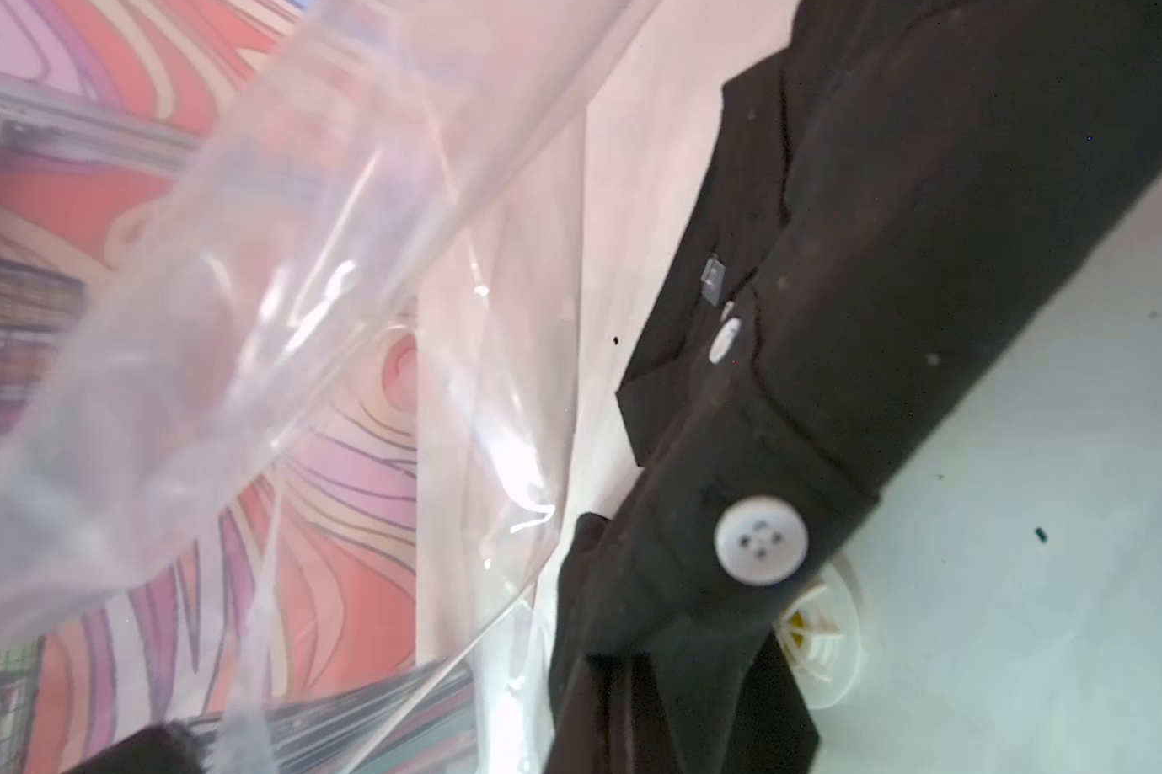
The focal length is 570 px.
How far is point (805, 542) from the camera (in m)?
0.070
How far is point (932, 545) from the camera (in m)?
0.193
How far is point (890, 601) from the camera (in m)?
0.200
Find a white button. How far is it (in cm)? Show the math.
Location: (759, 540)
Opposite edges: (719, 562), (803, 520)
Apparent span = sqrt((803 - 719)**2 + (562 - 520)**2) = 94 px
Real span ~ 1.2 cm
Distance = focal length * real span / apparent span = 570 * 1.2 / 94 = 7.3 cm
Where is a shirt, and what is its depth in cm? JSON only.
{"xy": [929, 204], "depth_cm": 5.7}
